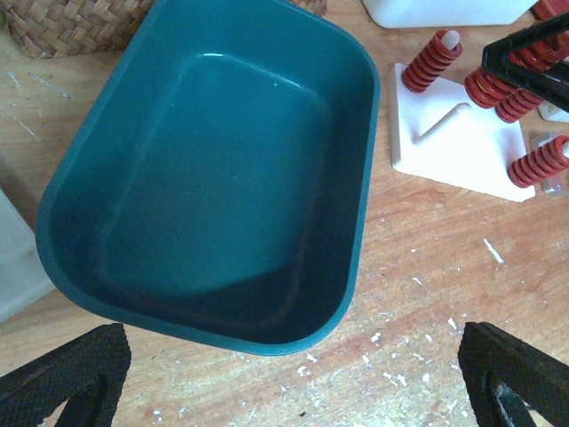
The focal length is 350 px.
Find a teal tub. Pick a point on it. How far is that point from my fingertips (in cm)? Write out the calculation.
Where the fingertips would meet: pixel (293, 339), depth ~ 9.5 cm
Teal tub: pixel (213, 178), depth ~ 25.8 cm
Forward = object depth - fingertip depth = 25.8 - 9.5 = 16.3 cm
Right of the fingertips ~ -5.8 cm
Down from the fingertips ~ -6.3 cm
Straight-line distance = sqrt(forward**2 + right**2 + down**2) = sqrt(16.3**2 + (-5.8)**2 + (-6.3)**2) = 18.4 cm
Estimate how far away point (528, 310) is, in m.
0.313
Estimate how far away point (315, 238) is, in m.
0.258
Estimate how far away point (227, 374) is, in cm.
21.8
